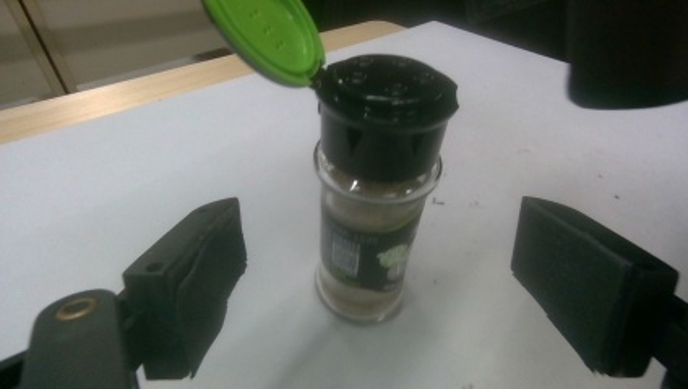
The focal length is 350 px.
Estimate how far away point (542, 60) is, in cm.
41.7
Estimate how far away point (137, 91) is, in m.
0.344
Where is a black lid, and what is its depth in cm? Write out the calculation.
Position in the image: (388, 98)
Edges: (322, 118), (450, 118)
Size in pixels = 450 - 322 = 128 px
True size ≈ 3.5 cm
Depth = focal length × true size / size in pixels = 350 × 3.5 / 128 = 9.6 cm
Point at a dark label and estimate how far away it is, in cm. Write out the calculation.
Position in the image: (364, 256)
Edges: (321, 248), (409, 254)
Size in pixels = √((409 - 321)² + (254 - 248)²) = 88 px
True size ≈ 3.3 cm
Depth = focal length × true size / size in pixels = 350 × 3.3 / 88 = 13.1 cm
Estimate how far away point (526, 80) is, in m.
0.371
